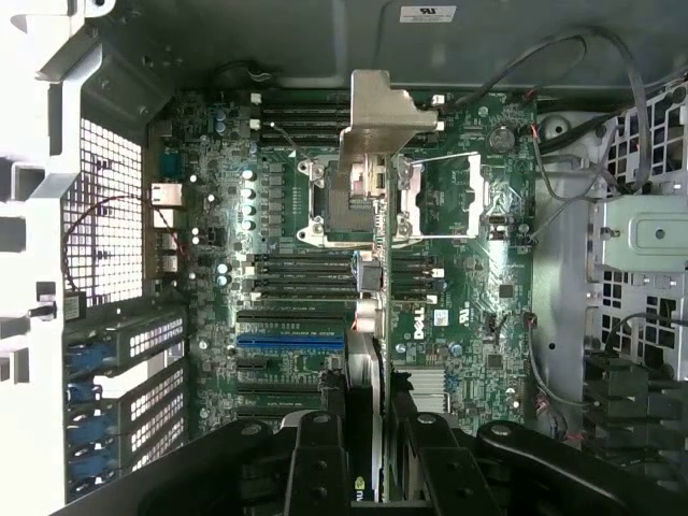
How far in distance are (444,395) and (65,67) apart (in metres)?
0.334

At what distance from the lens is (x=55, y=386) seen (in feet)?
0.672

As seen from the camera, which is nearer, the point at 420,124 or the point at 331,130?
the point at 420,124

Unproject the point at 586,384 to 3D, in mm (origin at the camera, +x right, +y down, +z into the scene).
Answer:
(176, 87, 303)

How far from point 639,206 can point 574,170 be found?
0.102m

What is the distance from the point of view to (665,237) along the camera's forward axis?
26.6cm

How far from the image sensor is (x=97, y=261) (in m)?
0.253

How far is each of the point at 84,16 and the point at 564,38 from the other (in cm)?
26.3

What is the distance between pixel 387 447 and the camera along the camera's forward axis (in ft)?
0.426

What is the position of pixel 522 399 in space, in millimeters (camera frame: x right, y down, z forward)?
(149, 113, 348)

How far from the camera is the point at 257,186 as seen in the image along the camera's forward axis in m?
0.347

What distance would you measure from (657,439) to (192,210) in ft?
1.232

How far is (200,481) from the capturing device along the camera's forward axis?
8.4 cm

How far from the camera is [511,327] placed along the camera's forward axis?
34.7cm

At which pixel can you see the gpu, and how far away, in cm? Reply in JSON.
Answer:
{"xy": [378, 113], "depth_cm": 11.0}

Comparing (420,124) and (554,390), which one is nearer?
(420,124)

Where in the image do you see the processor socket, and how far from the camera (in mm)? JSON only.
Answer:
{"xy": [442, 195], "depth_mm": 345}

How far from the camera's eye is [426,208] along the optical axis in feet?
1.131

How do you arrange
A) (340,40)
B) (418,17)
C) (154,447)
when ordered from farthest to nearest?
1. (154,447)
2. (340,40)
3. (418,17)
